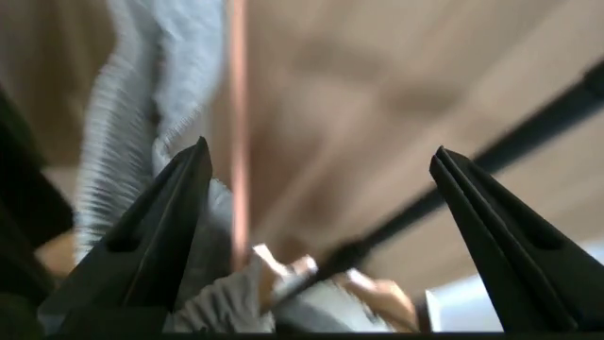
the spot at pixel (268,202) z-depth: 83.0 centimetres
distance camera to the spot at pixel (459,181): 18.5 centimetres
farther one between the spot at pixel (528,193) and the spot at pixel (525,110): the spot at pixel (528,193)
the spot at pixel (268,202) to the spot at pixel (528,193) straight line: 64.4 centimetres
